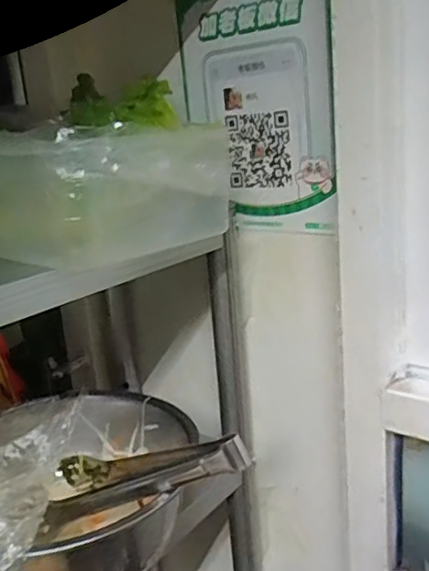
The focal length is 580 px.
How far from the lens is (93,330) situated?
2.319 feet

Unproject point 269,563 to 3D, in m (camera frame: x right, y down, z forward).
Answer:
(0.064, 0.322, 0.687)

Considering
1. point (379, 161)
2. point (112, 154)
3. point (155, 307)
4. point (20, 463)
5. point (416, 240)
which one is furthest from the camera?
point (155, 307)

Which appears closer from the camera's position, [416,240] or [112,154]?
[112,154]

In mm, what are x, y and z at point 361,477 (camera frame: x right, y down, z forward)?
(133, 173, 531)

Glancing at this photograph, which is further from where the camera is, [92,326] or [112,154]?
[92,326]

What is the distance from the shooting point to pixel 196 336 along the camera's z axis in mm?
643

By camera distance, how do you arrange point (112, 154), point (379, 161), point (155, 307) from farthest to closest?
point (155, 307), point (379, 161), point (112, 154)

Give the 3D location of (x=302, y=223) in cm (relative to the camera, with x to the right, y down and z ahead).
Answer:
(8.5, -6.0, 55.3)

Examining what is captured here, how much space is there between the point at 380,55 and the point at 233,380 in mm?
343

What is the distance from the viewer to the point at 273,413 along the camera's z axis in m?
0.631

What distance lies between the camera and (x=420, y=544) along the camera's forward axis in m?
0.538

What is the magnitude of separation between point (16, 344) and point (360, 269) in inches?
32.06

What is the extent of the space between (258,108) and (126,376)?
1.187ft

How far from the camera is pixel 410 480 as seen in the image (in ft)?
1.735

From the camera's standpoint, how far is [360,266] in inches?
18.94

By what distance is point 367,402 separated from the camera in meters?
0.508

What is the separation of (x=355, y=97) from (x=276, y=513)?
45.5 cm

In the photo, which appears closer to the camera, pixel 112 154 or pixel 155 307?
pixel 112 154

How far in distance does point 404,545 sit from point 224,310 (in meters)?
0.275

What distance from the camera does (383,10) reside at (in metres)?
0.432

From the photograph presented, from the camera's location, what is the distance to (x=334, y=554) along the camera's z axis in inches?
22.96

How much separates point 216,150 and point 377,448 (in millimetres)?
294
